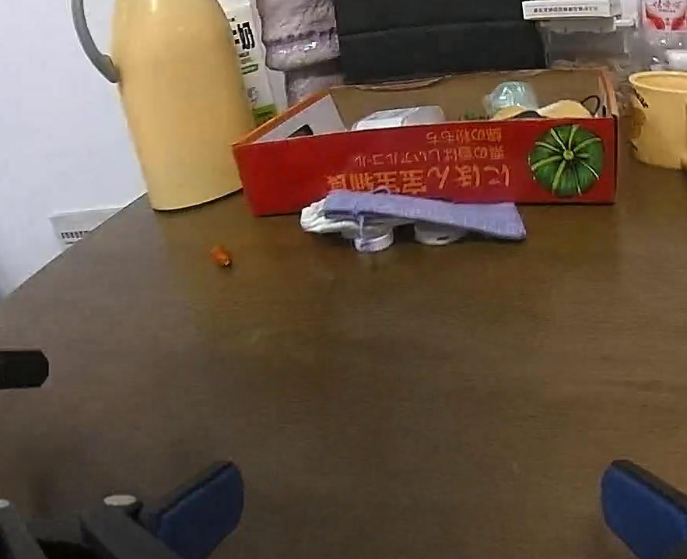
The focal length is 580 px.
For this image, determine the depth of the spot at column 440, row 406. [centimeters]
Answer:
27.0 cm
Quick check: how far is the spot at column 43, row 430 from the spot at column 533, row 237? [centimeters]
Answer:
35.5 cm
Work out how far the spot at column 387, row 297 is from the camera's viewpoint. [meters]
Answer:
0.366 m
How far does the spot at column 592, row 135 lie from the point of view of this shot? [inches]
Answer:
15.4 in
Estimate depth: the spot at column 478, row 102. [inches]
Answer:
24.5 in
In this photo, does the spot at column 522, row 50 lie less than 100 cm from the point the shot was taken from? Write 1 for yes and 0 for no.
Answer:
1
